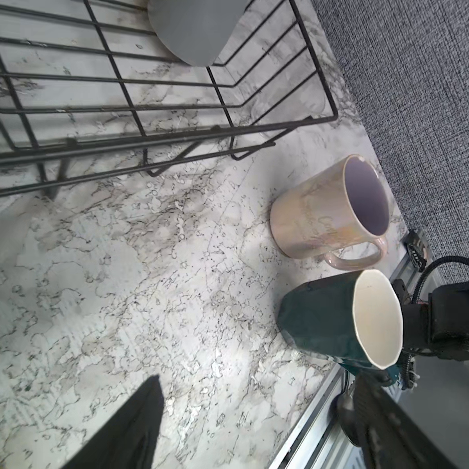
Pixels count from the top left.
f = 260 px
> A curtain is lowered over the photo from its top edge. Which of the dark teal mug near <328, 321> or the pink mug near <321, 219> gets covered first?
The pink mug.
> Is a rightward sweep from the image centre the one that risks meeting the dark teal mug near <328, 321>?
Yes.
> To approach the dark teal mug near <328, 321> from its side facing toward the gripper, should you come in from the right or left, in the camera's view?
Left.
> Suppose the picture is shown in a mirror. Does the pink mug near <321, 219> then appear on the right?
No.
